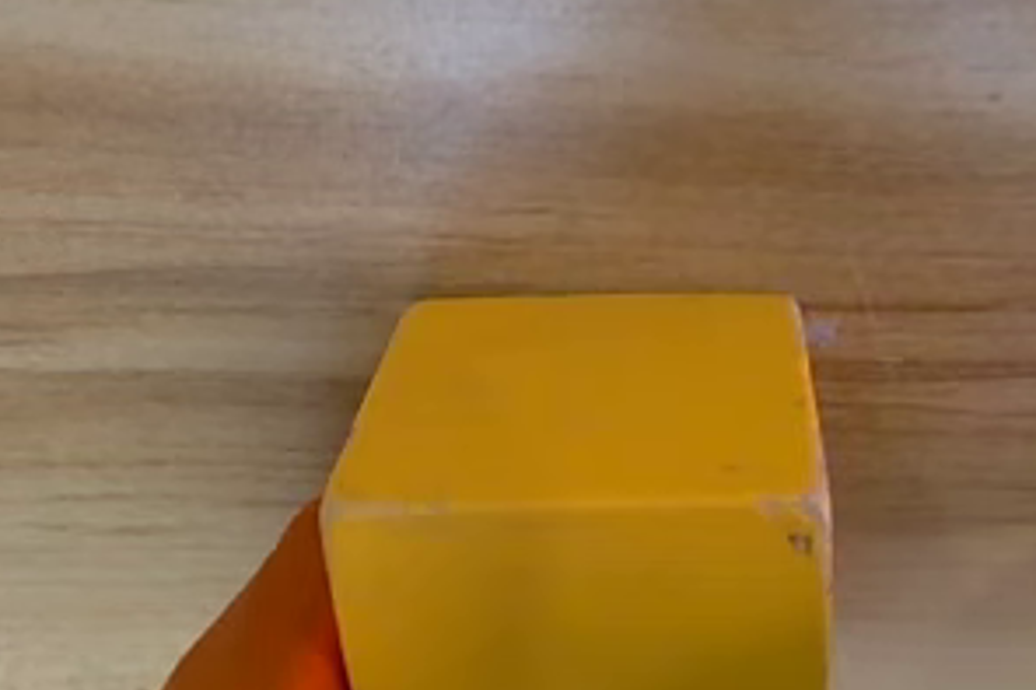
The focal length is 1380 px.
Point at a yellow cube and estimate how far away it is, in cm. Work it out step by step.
Location: (579, 527)
Edges: (334, 595), (827, 570)
Size in the image = sqrt((827 - 334)**2 + (595 - 570)**2) = 494 px
Real size ~ 3.8 cm
Depth = focal length * real size / size in the image = 1380 * 3.8 / 494 = 10.6 cm
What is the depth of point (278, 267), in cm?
13.5
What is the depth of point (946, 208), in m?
0.13
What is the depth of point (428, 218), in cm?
13.3
